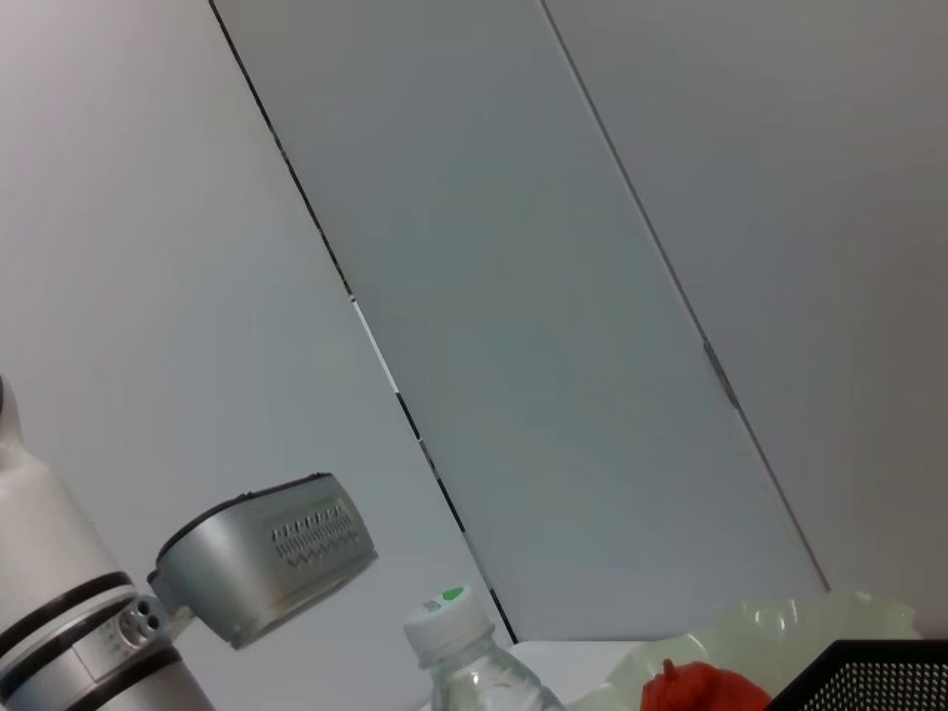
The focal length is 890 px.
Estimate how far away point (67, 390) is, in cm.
77.9
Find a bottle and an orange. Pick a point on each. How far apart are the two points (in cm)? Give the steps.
Bottle: pixel (446, 611), depth ≈ 34.6 cm
Orange: pixel (704, 689), depth ≈ 45.6 cm
Offset in the image plane ≈ 14.4 cm
Depth offset = 45.6 - 34.6 = 11.0 cm
Distance = √(offset in the image plane² + depth offset²) = √(14.4² + 11.0²) = 18.1 cm
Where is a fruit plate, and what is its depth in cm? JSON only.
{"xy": [800, 613], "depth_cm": 52.7}
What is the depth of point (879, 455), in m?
0.53
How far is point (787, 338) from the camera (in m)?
0.54
